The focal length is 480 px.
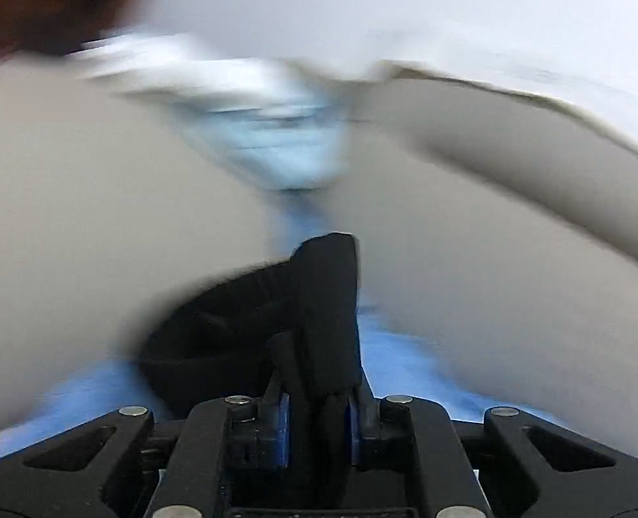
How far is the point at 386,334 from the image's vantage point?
522 millimetres

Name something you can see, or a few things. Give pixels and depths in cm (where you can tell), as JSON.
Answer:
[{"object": "black pants", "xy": [324, 319]}, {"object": "grey sofa", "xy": [0, 274], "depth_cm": 21.9}]

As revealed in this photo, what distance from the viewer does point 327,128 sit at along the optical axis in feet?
2.132

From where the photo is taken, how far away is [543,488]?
2.49 inches

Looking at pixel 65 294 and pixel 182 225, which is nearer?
pixel 65 294

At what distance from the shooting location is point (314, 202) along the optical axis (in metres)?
0.598

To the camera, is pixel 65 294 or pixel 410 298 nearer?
pixel 65 294

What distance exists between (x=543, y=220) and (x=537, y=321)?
0.127m

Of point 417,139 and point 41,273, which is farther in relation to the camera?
point 417,139

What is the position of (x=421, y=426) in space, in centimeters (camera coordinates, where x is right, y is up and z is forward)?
(2.0, -3.3, 9.1)

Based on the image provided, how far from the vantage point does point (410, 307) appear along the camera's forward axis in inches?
21.17

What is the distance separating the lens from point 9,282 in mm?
223

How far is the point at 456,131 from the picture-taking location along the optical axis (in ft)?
1.909

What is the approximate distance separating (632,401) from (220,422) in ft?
1.808

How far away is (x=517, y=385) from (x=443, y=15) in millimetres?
689

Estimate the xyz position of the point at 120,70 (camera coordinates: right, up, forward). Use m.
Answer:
(-0.203, 0.193, 0.442)

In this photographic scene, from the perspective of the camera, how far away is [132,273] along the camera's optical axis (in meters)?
0.317

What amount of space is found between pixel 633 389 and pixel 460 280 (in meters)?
0.253
